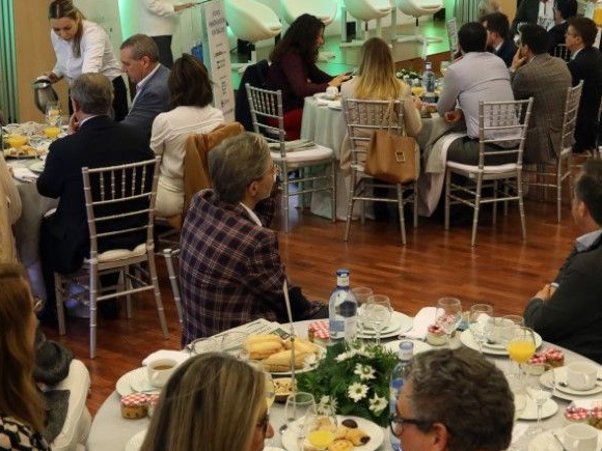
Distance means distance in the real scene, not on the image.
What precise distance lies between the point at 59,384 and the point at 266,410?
112 cm

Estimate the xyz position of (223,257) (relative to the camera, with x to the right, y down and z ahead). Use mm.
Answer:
(-257, 110, 4029)

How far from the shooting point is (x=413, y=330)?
141 inches

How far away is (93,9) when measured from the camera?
962 cm

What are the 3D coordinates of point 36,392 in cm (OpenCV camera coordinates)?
(-61, 39, 283)

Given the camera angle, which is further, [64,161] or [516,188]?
[516,188]

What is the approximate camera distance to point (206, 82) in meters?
6.09

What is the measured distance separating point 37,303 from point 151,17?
4.87m

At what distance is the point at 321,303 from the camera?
600 cm

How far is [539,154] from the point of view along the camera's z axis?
7727 millimetres

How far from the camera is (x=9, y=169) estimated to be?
5953 millimetres

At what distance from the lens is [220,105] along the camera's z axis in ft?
28.8

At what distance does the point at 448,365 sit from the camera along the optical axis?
2.20 metres

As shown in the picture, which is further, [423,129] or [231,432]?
[423,129]

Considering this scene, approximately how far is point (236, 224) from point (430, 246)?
11.2 ft

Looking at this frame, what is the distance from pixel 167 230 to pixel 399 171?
1.48 metres

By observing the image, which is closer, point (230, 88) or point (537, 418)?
point (537, 418)

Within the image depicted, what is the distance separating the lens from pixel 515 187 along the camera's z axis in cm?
823

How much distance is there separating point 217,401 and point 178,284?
220 centimetres

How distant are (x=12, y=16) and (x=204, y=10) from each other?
1635mm

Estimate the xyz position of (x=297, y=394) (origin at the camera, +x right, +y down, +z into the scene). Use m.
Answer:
(0.00, 0.45, 3.05)

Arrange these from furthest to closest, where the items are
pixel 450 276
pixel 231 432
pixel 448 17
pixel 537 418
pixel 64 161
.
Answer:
pixel 448 17
pixel 450 276
pixel 64 161
pixel 537 418
pixel 231 432

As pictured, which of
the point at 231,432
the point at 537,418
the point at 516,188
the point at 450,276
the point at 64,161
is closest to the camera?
the point at 231,432
